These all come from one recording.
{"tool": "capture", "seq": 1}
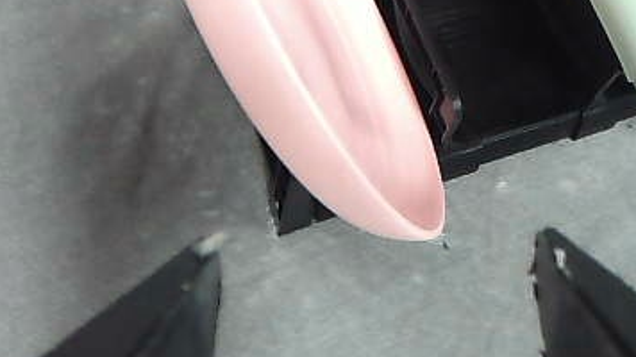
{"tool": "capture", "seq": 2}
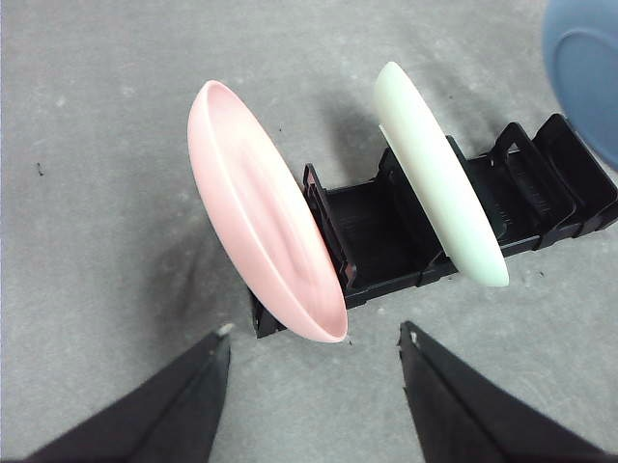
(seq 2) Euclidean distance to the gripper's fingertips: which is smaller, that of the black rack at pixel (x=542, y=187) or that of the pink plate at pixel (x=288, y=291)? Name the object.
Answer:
pink plate
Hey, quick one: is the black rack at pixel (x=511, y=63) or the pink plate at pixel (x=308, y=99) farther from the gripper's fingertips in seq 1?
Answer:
black rack
